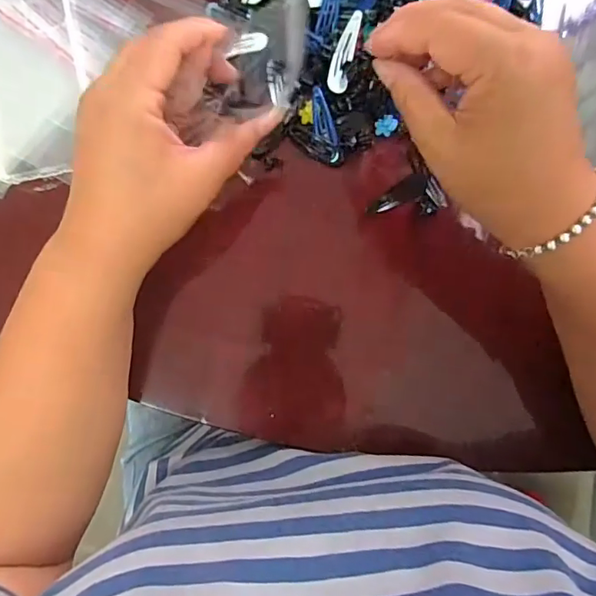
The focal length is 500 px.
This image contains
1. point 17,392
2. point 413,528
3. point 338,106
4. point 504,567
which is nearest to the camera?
point 504,567

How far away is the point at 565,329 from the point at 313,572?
0.638ft

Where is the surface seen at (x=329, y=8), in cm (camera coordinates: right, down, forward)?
(2.0, -18.2, 31.2)

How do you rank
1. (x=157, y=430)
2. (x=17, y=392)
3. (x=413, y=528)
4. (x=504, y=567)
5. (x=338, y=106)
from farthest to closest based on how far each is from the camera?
(x=157, y=430) > (x=338, y=106) > (x=17, y=392) > (x=413, y=528) > (x=504, y=567)

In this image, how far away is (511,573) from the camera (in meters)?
0.201

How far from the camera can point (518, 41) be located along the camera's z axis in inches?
7.96

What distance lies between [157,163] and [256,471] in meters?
0.193

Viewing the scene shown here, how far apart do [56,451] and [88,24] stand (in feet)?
0.892

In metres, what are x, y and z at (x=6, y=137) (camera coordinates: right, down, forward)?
(-0.187, -0.103, 0.314)

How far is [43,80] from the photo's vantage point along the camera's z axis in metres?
0.321

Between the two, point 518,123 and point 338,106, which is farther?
point 338,106

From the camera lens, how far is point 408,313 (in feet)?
1.377

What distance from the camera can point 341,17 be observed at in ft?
1.030

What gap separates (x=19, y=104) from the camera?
0.318m

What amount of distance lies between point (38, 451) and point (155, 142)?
18.5 cm

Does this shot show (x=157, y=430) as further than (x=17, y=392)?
Yes

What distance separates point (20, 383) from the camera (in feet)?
0.893

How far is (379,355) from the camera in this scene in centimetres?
43.3

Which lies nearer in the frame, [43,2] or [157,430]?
[43,2]

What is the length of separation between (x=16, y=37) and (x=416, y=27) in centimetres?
25.9

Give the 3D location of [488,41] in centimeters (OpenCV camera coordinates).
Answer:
(7.8, -10.5, 20.6)

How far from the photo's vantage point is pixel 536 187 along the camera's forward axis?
22.7 centimetres

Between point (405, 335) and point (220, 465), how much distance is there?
0.184 metres
